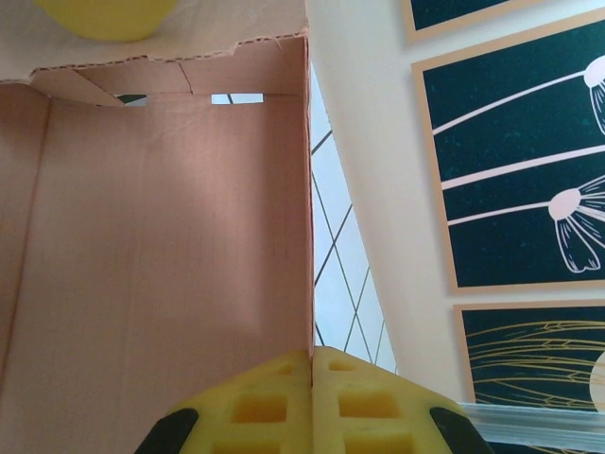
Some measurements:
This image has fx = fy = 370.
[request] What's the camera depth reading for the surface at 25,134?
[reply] Depth: 14.8 cm.
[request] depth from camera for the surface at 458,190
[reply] The surface at 458,190 sits about 47.8 cm away.
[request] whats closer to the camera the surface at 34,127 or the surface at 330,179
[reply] Should be the surface at 34,127.
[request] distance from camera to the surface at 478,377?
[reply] 61.8 cm from the camera.
